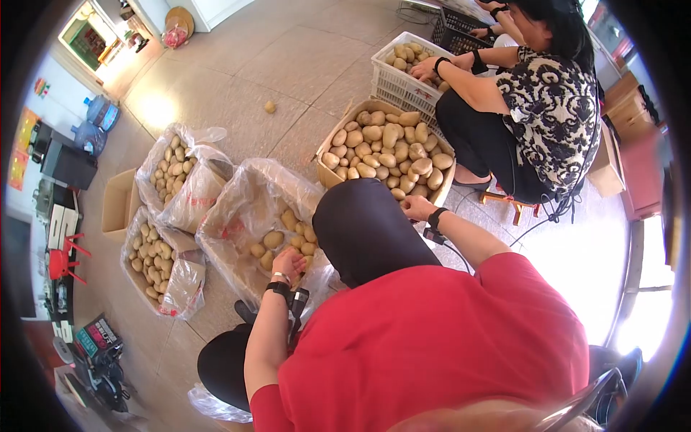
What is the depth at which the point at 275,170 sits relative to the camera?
0.670 m

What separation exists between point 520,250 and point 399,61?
3.305 feet

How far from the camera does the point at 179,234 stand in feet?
2.329

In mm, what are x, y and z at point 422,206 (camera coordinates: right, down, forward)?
(213, -27, 568)

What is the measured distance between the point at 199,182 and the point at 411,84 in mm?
882

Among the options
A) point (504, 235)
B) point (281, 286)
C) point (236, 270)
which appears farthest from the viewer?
point (504, 235)

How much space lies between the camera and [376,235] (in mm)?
354

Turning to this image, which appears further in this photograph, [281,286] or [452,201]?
[452,201]

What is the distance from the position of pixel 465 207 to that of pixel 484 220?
0.114m

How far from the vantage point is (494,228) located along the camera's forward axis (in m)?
0.818

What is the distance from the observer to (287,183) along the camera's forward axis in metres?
0.643

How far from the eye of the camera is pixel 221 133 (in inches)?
30.63

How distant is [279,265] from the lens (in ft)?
1.743

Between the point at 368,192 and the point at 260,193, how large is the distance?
562 millimetres

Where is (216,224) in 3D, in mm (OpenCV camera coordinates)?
(-454, 28, 698)

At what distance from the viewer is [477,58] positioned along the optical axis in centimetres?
54.7

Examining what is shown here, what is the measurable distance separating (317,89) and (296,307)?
99.0cm

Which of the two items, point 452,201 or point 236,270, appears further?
point 452,201

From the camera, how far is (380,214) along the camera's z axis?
358 millimetres

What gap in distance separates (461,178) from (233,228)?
950mm

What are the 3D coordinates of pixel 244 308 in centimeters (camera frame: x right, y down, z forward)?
(-39.4, 36.5, 76.3)

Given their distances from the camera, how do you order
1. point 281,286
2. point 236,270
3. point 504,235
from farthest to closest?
point 504,235 → point 236,270 → point 281,286
